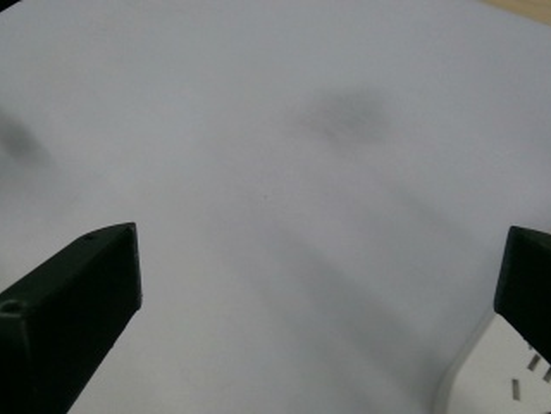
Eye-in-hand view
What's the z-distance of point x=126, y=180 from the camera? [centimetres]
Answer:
28.0 centimeters
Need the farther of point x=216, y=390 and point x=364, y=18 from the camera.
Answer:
point x=364, y=18
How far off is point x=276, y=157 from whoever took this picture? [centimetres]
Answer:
26.3 centimeters
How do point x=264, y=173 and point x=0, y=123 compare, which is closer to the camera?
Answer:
point x=264, y=173
